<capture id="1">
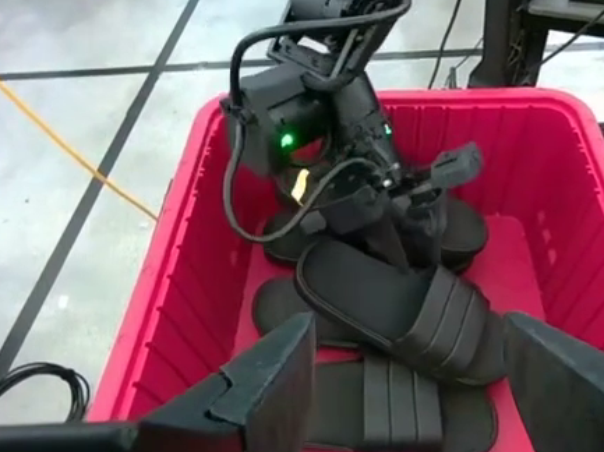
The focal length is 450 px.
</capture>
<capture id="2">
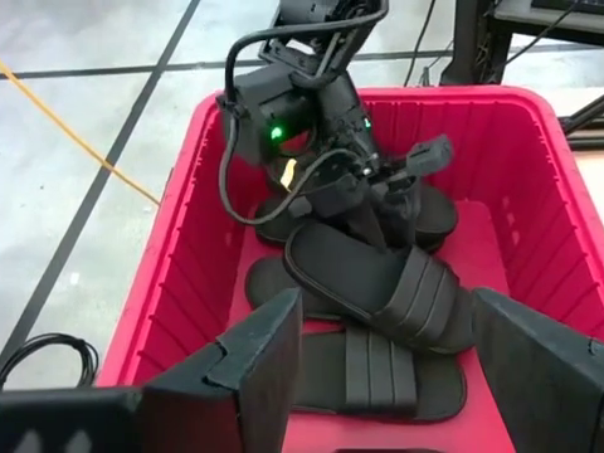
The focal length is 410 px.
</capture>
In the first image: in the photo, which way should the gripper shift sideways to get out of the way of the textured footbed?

Left

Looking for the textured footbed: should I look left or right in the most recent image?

Right

